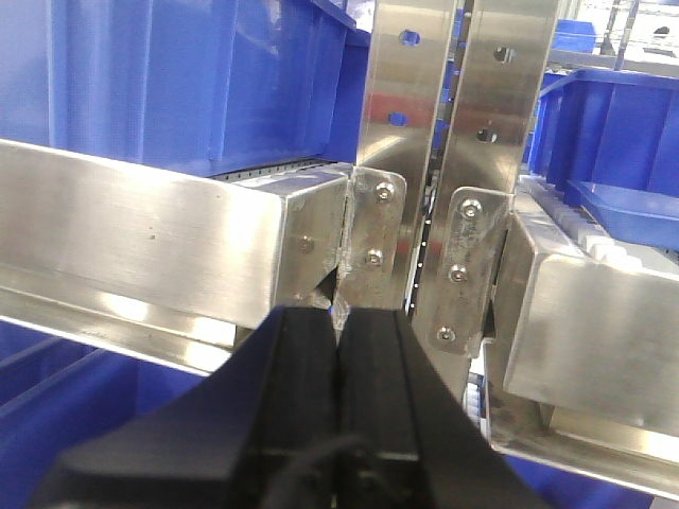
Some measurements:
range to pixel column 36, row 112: 12.1 in.
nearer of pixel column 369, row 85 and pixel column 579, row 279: Pixel column 579, row 279.
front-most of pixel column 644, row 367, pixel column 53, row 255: Pixel column 644, row 367.
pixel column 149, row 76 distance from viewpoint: 12.3 in.
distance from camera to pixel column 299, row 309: 4.4 in.
